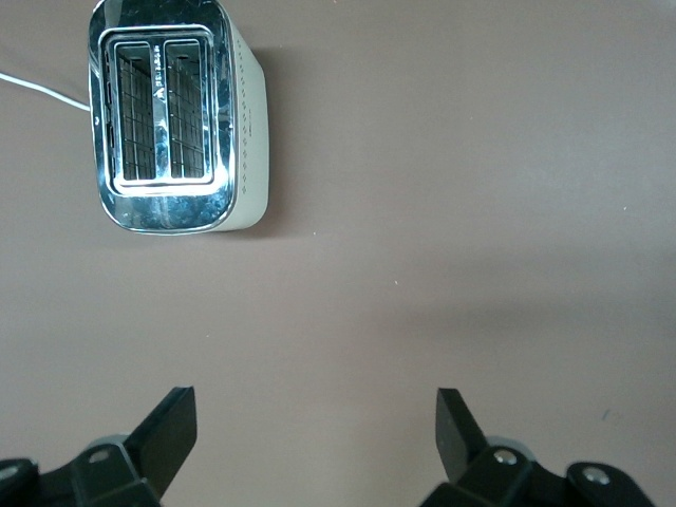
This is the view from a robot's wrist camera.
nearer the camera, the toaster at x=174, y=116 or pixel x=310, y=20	The toaster at x=174, y=116
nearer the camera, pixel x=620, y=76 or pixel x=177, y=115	Pixel x=177, y=115
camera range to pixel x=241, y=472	636 mm
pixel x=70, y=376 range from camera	634 mm
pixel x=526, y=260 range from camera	592 mm
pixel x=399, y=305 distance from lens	605 mm
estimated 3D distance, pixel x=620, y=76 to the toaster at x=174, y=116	594 mm
